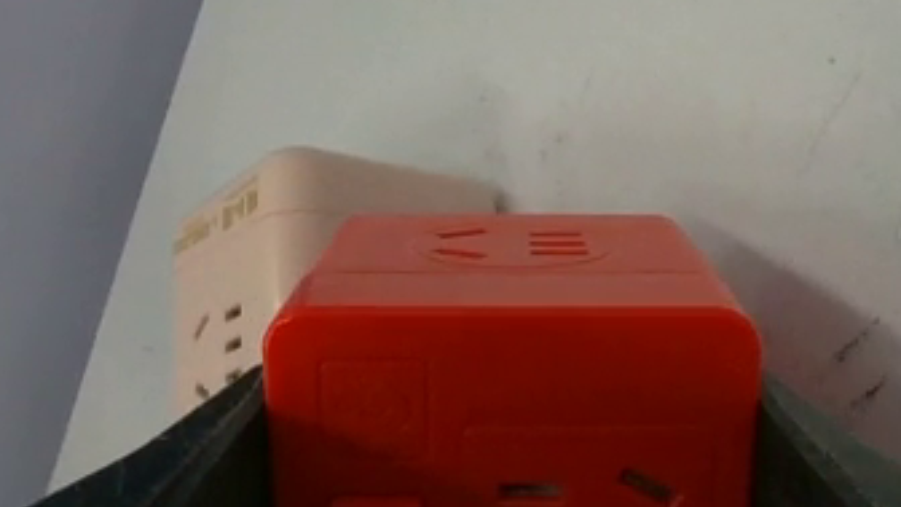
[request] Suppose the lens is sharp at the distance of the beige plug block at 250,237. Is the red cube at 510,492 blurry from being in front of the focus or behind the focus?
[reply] in front of the focus
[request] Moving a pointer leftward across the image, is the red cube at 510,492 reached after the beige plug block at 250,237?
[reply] no
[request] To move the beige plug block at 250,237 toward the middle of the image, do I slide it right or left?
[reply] right
